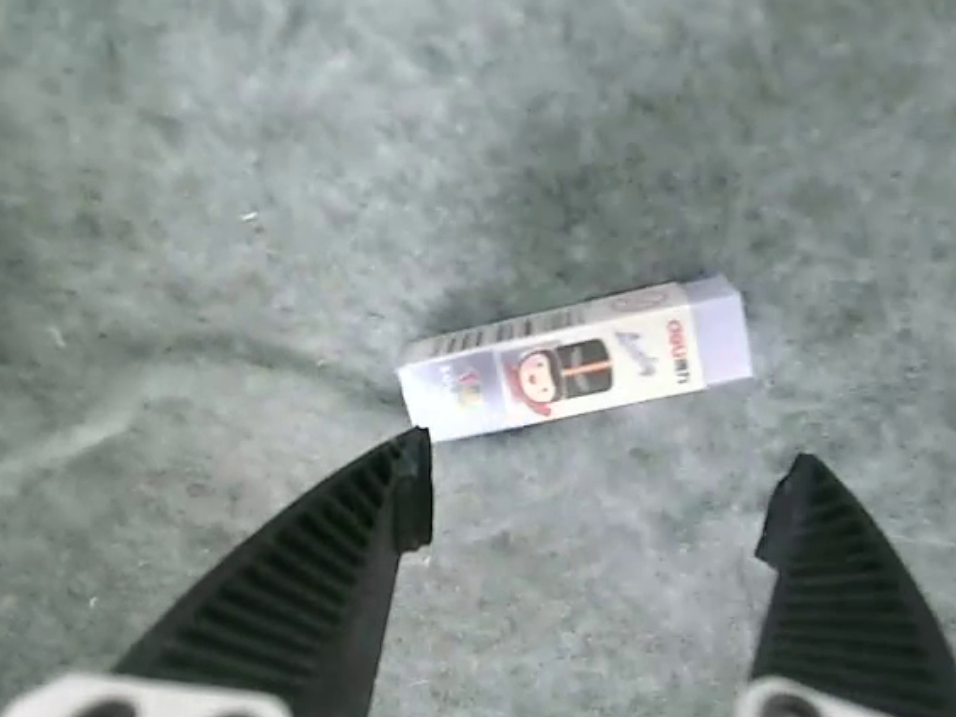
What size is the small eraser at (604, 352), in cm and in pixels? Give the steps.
Actual span ≈ 6.5 cm
Edge pixels: (404, 393), (744, 324)
Span in pixels = √((744 − 404)² + (393 − 324)²) = 347 px
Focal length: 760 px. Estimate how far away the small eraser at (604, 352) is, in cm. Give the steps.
Distance = focal length × actual span ÷ span in pixels = 760 × 6.5 ÷ 347 = 14.2 cm
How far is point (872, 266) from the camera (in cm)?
14.3
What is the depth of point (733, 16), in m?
0.129
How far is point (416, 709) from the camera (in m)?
0.188
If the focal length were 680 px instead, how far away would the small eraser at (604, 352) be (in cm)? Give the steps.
Distance = focal length × actual span ÷ span in pixels = 680 × 6.5 ÷ 347 = 12.7 cm
